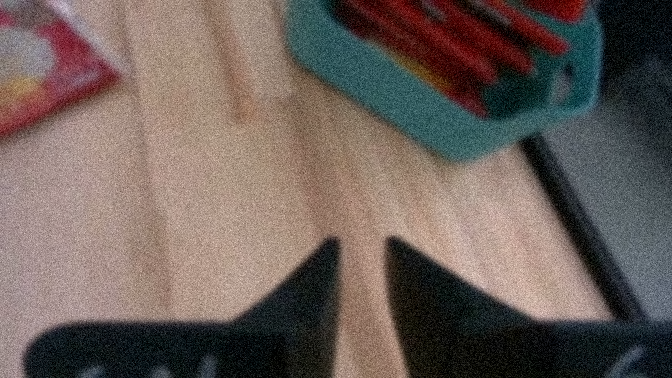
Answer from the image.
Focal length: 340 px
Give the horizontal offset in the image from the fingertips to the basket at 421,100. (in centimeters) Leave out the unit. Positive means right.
+6.3

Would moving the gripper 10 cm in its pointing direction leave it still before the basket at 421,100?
yes

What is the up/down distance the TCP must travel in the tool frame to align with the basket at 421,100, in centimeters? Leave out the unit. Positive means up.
+2.6

